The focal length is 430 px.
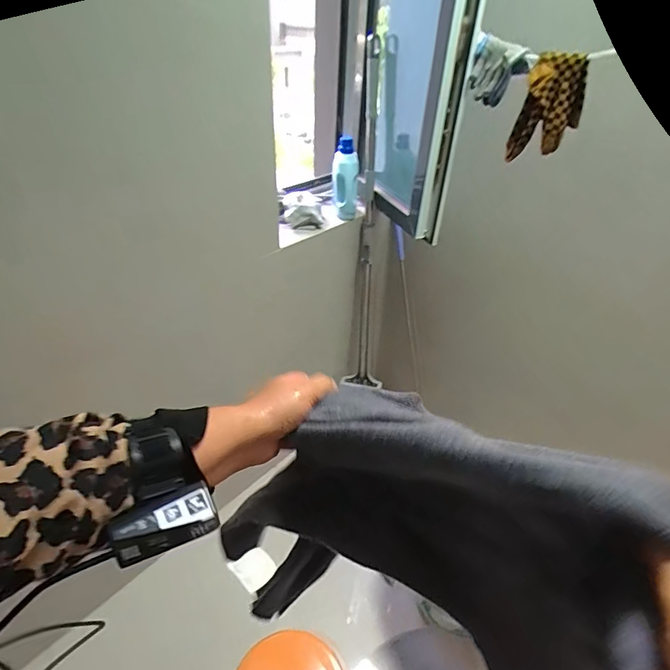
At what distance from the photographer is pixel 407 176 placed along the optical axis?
4.414 ft

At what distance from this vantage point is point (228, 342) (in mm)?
1405

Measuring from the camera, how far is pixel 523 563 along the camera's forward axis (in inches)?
12.25

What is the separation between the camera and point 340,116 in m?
1.360

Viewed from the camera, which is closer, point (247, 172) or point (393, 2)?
point (247, 172)

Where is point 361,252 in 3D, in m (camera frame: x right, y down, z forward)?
(0.081, -0.257, 1.343)

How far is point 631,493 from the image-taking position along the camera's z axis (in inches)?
9.49

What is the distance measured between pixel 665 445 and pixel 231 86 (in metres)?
1.331

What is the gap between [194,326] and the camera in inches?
50.36

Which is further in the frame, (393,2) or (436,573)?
(393,2)

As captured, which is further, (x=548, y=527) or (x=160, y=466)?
(x=160, y=466)

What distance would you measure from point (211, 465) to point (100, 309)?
2.763ft

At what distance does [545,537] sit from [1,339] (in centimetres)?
124.9

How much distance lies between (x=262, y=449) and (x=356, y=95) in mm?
1244

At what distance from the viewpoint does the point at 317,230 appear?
120.9cm

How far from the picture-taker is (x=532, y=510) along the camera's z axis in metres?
0.276

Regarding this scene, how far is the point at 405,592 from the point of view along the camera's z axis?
3.889 ft

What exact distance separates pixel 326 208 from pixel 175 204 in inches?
23.24

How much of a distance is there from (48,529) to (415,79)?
1240 mm

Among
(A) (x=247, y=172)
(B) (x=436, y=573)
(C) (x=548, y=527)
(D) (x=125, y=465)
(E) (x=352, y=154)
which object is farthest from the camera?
(E) (x=352, y=154)

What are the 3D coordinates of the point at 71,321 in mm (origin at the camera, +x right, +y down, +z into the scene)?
(-613, -32, 1005)

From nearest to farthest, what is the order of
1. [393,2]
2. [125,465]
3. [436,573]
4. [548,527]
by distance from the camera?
[548,527], [125,465], [436,573], [393,2]

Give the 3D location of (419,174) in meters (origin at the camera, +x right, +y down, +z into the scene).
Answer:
(0.211, -0.404, 1.084)
